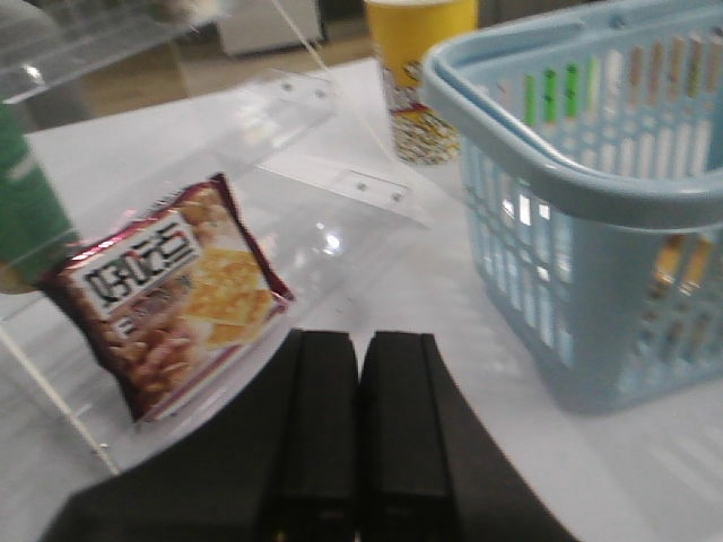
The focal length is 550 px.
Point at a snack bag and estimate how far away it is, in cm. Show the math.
Position in the image: (170, 298)
Endpoints: (95, 353), (254, 241)
Apparent size = sqrt((254 - 95)**2 + (353 - 241)**2) = 194 px
True size ~ 13.3 cm
Depth = focal length * true size / apparent size = 550 * 13.3 / 194 = 37.7 cm
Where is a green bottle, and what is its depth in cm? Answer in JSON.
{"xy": [36, 228], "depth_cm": 34.6}
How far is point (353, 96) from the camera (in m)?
0.825
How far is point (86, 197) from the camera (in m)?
0.676
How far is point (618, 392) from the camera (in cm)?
34.3
